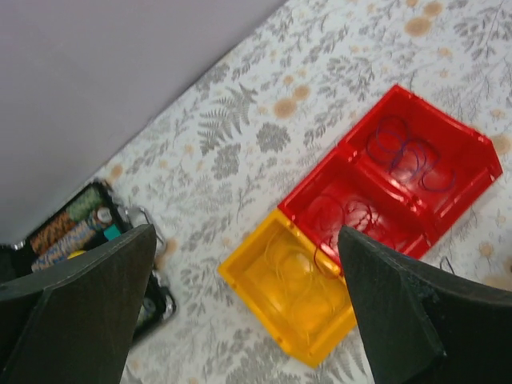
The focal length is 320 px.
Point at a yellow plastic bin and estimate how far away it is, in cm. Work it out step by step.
Position in the image: (299, 300)
Edge pixels: (243, 243), (342, 338)
Apparent span = √((342 - 243)² + (338 - 243)²) = 137 px
True span ≈ 18.0 cm
Depth = focal length · true span / apparent span = 320 · 18.0 / 137 = 42.0 cm
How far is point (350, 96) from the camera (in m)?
0.53
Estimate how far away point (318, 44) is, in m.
0.57
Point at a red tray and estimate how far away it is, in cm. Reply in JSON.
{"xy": [410, 168], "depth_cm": 47.0}
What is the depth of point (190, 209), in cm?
55.9
